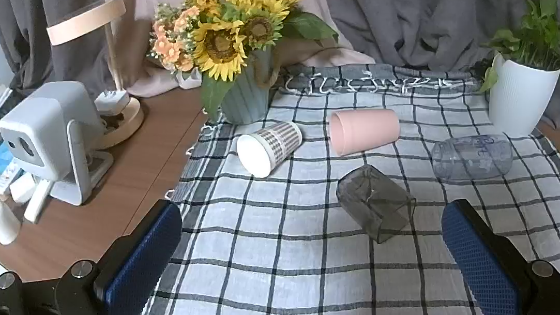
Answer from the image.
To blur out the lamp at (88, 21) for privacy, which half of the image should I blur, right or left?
Left
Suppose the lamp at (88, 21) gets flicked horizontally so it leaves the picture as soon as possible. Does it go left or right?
Left
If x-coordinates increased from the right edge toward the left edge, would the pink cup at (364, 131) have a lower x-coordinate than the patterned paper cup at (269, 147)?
Yes
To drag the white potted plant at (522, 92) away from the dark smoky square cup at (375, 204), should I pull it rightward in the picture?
Yes
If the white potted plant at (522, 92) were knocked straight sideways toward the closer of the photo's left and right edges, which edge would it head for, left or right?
Right
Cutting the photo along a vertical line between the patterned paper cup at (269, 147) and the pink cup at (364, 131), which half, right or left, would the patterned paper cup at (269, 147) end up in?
Left
